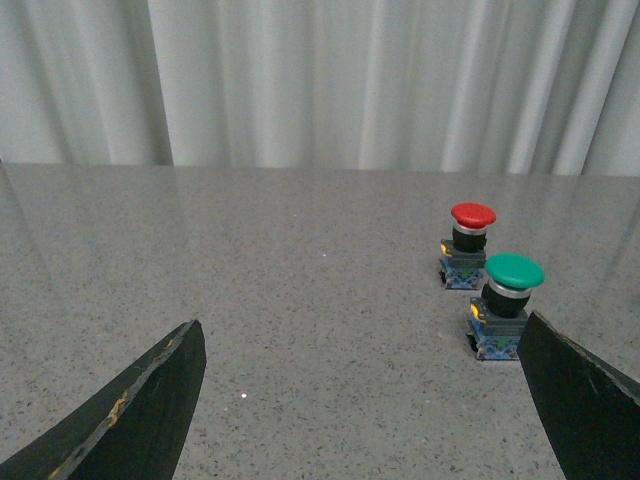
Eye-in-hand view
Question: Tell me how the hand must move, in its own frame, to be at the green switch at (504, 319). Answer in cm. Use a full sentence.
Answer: The fingertips will meet the green switch at (504, 319) after a gripper-frame move of 12.0cm to the right, 11.7cm down and 13.6cm forward.

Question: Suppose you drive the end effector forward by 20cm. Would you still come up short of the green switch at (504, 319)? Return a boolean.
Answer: false

